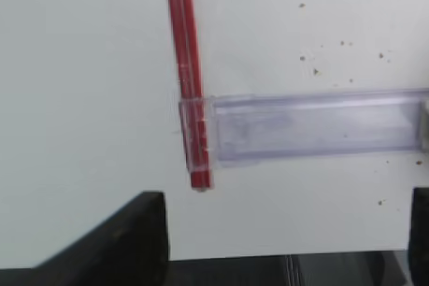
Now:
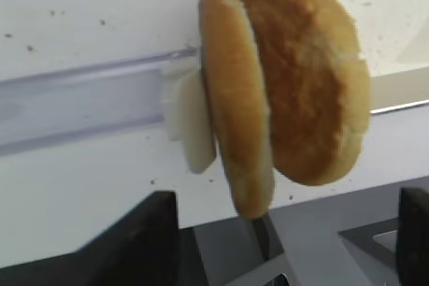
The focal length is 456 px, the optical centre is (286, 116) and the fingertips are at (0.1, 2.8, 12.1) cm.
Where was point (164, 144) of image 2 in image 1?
[401, 170]
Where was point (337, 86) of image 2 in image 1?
out of view
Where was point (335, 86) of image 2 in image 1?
out of view
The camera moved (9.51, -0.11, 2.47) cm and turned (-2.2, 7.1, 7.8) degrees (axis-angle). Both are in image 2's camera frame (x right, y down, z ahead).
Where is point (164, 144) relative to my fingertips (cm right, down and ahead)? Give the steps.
Same point in image 1: (401, 170)
Lens distortion: small
Without the rotation = (401, 170) rotated by (2.2, -7.1, -7.8) degrees = (347, 139)
Shift in x = 347 − 164 = 183 px
Pixels from centre = 347 − 286 = 61 px
Depth = (focal length × move right − pixels from centre × move ahead) ÷ shift = (456 × 9.51 − 61 × 2.47) ÷ 183 = (4336.56 − 150.67) ÷ 183 = 4185.89 ÷ 183 = 22.9 cm
Right of the camera = (x − centre x) × depth ÷ focal length = (164 − 286) × 22.9 ÷ 456 = -6.1 cm
Down from the camera = (y − centre y) × depth ÷ focal length = (144 − 116) × 22.9 ÷ 456 = 1.4 cm
From the fingertips = (right, down, depth) − fingertips = (-6.1, 1.4, 22.9) − (0.1, 2.8, 12.1) = (-6.2, -1.4, 10.8) cm
Between the fingers? no
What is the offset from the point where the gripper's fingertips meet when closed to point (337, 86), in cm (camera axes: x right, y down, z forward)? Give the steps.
Same point in image 1: out of view, so can't triangulate
Estimated depth ≈ 15.0 cm
Right of the camera = (x − centre x) × depth ÷ focal length = (337 − 286) × 15.0 ÷ 456 = 1.7 cm
Down from the camera = (y − centre y) × depth ÷ focal length = (86 − 116) × 15.0 ÷ 456 = -1.0 cm
From the fingertips = (right, down, depth) − fingertips = (1.7, -1.0, 15.0) − (0.1, 2.8, 12.1) = (1.6, -3.8, 2.9) cm
Between the fingers? no
